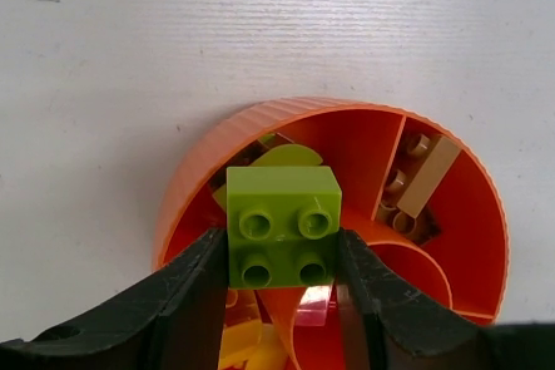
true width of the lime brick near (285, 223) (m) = 0.03
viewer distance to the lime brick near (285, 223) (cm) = 14
